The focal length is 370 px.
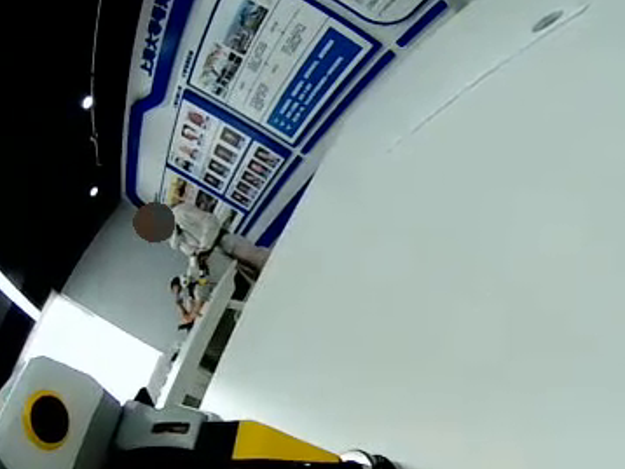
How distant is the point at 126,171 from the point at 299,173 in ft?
6.829

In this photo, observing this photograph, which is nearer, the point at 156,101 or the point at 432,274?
the point at 432,274

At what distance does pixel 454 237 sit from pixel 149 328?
413.7 cm

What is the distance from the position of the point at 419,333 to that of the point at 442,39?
68.0 cm

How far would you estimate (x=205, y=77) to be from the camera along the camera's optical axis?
2545 mm

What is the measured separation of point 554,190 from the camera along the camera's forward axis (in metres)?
0.141

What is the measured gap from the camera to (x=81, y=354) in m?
3.319

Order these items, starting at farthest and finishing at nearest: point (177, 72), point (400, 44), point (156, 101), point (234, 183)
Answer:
point (234, 183) → point (156, 101) → point (177, 72) → point (400, 44)

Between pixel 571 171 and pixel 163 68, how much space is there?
10.011ft

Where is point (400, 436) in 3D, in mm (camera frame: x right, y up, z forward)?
(37, -85, 135)

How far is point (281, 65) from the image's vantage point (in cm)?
230.1

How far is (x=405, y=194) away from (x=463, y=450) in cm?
23.0

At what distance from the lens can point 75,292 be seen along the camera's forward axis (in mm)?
3601

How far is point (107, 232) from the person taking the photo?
4.015m

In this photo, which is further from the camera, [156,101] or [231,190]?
[231,190]

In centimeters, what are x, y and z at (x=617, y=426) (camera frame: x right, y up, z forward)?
(7.9, -4.5, 6.1)

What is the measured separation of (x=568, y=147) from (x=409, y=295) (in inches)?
4.75

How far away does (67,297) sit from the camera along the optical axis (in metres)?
3.524

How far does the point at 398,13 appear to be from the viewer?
1.774 meters

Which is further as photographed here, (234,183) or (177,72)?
(234,183)

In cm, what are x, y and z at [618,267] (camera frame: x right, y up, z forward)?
(9.9, -0.5, 9.0)

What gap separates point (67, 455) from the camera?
0.393ft

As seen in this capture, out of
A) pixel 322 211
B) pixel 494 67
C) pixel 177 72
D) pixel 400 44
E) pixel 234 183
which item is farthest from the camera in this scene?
pixel 234 183
